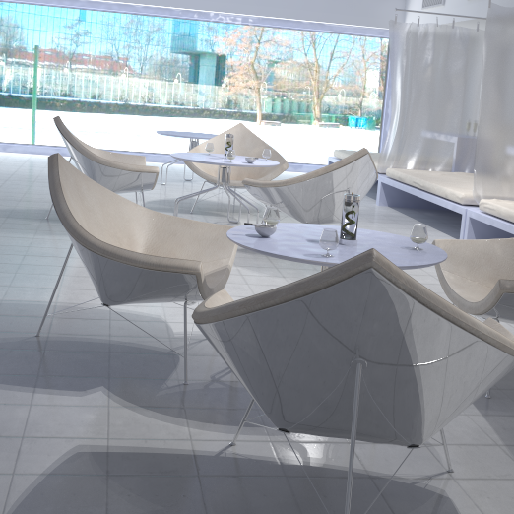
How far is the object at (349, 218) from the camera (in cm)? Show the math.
Opposite edges: (352, 193), (347, 240)
Physical span ≈ 17.5 cm
Apparent span = √((352 - 347)² + (240 - 193)²) = 47 px
Focal length ≈ 870 px
Depth = focal length × physical span / apparent span = 870 × 17.5 / 47 = 323.9 cm
